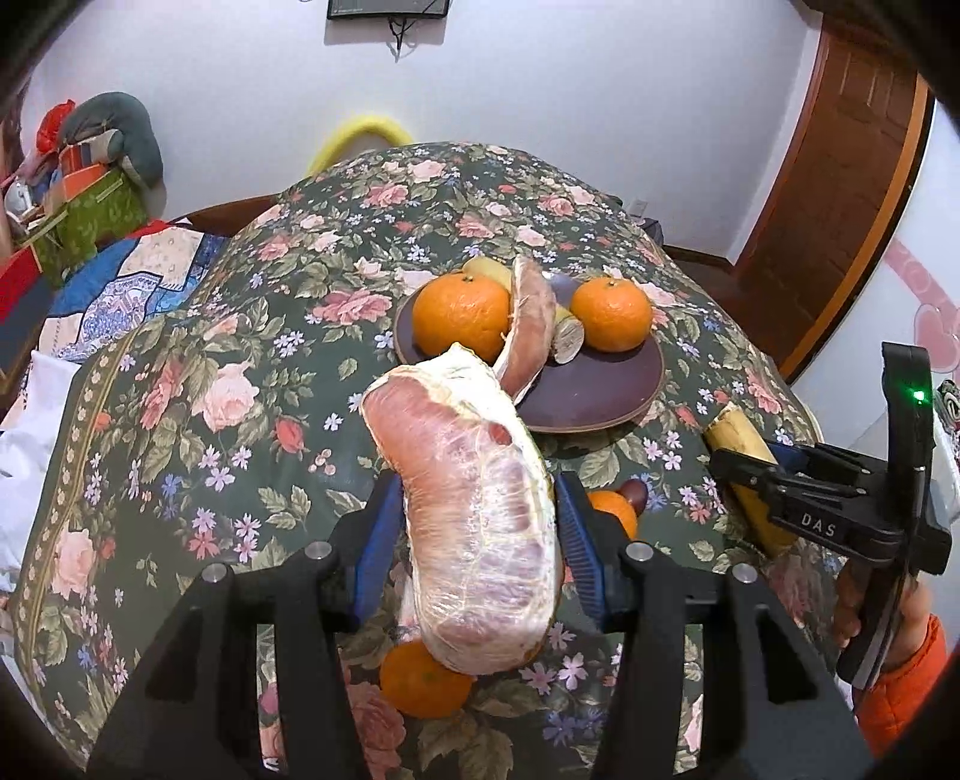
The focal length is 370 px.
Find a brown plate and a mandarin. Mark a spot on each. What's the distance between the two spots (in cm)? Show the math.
Brown plate: pixel (598, 391), depth ≈ 23.5 cm
Mandarin: pixel (461, 307), depth ≈ 20.9 cm
Gap across the image ≈ 10.1 cm
Depth gap = 23.5 - 20.9 = 2.6 cm
Distance = sqrt(gap across the image^2 + depth gap^2) = sqrt(10.1^2 + 2.6^2) = 10.4 cm
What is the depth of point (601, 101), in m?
1.113
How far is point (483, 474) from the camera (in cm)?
11.0
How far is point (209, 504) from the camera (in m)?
0.137
